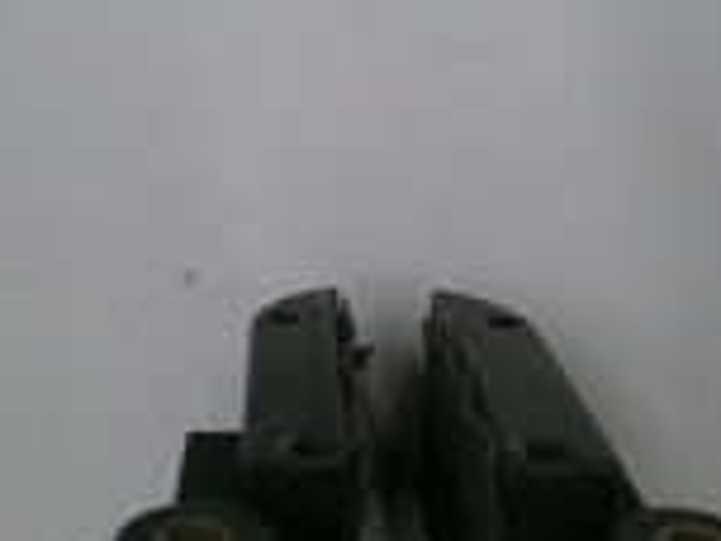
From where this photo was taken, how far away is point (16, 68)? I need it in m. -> 0.125 m
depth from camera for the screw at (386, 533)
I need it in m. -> 0.097 m
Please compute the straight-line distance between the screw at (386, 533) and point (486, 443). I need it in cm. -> 2.6 cm
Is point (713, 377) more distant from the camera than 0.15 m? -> No
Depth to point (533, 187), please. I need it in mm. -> 118 mm
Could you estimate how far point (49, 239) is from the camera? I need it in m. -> 0.121 m
